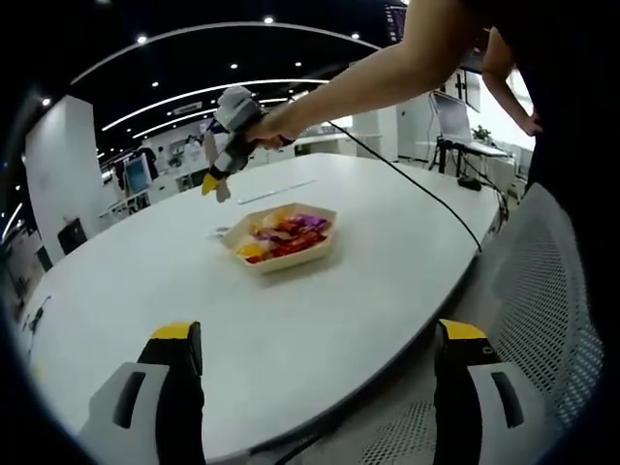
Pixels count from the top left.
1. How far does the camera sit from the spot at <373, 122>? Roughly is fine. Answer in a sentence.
From the viewpoint of this photo, the spot at <373, 122> is 3.75 m away.
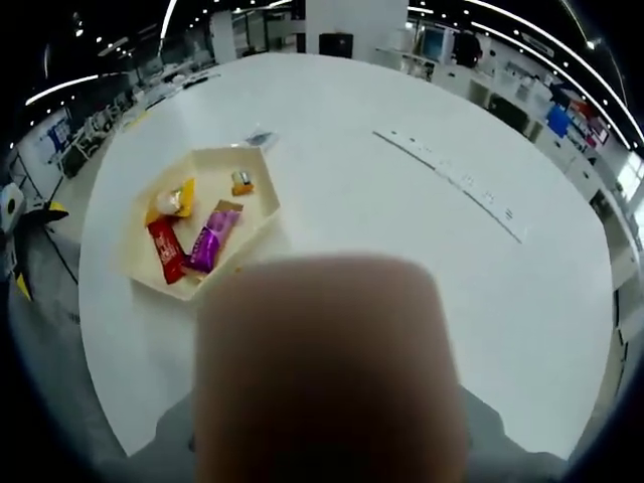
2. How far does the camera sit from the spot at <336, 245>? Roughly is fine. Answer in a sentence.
From the viewpoint of this photo, the spot at <336, 245> is 0.20 m away.
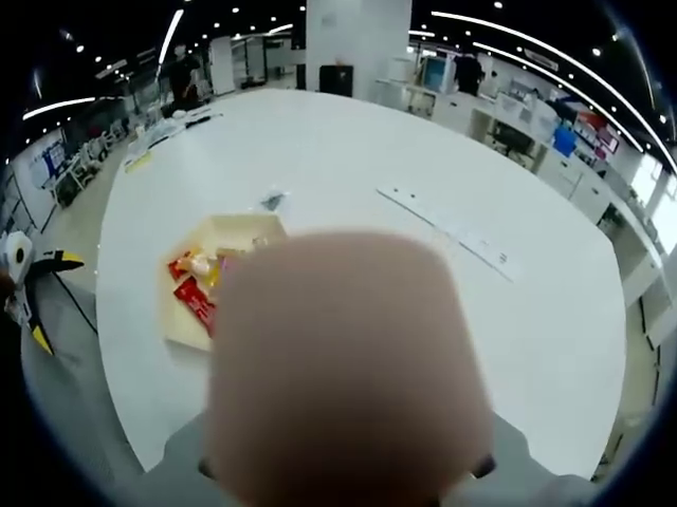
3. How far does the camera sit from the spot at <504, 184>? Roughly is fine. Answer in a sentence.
From the viewpoint of this photo, the spot at <504, 184> is 0.47 m away.
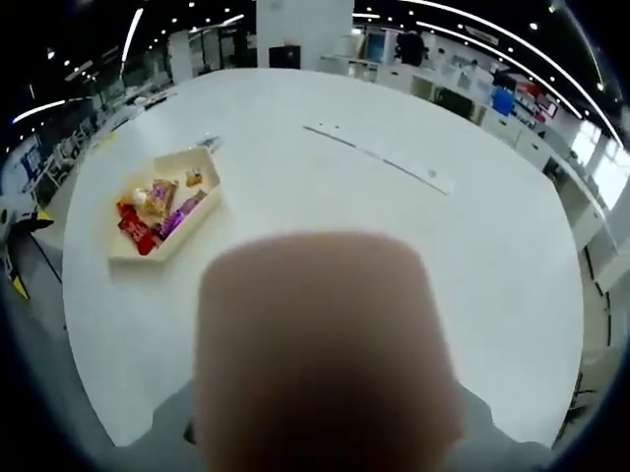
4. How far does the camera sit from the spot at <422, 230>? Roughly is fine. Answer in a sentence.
From the viewpoint of this photo, the spot at <422, 230> is 0.22 m away.
